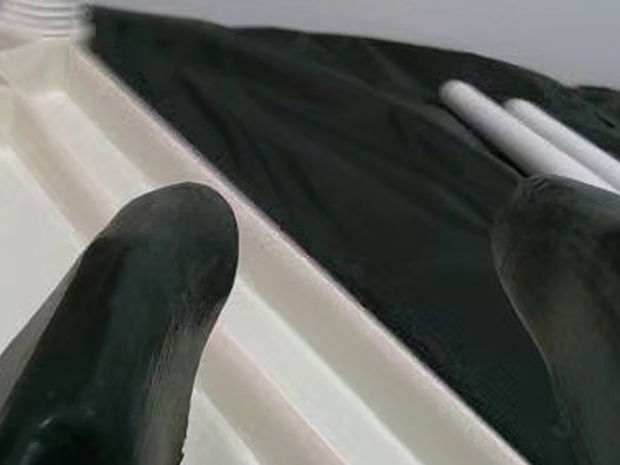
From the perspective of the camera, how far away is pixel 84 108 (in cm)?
34.2

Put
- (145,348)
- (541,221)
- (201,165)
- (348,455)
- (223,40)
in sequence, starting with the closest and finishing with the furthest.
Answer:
(145,348) → (541,221) → (348,455) → (201,165) → (223,40)

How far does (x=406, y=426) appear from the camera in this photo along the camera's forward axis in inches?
9.35

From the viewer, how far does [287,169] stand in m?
0.400

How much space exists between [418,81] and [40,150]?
37.2 centimetres

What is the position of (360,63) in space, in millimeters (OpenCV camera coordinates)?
(43, -142, 554)

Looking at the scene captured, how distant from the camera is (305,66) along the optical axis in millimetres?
499

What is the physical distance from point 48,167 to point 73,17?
3.53 inches

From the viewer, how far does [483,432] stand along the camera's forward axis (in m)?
0.223

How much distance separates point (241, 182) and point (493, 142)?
0.287m

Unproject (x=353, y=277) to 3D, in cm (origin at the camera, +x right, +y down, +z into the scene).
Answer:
(2.1, 2.2, 32.5)

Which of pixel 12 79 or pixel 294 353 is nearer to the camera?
pixel 294 353

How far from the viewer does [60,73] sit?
0.335m

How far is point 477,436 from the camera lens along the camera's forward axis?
22.4 cm

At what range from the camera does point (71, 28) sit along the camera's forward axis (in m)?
0.341

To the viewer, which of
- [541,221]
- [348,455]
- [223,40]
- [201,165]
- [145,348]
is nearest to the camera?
[145,348]

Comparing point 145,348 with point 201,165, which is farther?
point 201,165

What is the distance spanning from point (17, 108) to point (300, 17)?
240 millimetres

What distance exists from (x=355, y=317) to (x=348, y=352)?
13 millimetres

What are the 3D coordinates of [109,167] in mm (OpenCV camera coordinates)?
(-96, -31, 320)

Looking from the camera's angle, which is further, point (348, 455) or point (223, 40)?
point (223, 40)

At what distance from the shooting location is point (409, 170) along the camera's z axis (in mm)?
451

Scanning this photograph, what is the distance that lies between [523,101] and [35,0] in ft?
1.546
